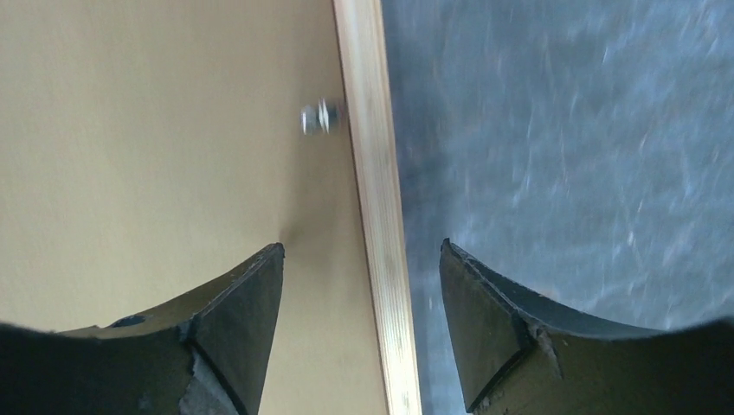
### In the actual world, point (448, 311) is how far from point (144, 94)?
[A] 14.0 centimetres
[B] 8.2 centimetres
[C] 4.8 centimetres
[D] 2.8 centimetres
[A] 14.0 centimetres

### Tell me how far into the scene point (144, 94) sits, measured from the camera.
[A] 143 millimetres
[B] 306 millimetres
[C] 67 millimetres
[A] 143 millimetres

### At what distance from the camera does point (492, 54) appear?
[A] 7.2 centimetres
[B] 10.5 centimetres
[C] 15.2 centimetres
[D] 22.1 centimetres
[C] 15.2 centimetres

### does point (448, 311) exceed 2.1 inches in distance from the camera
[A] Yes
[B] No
[A] Yes

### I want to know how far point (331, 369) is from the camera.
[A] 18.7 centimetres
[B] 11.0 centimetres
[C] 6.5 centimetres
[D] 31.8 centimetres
[A] 18.7 centimetres

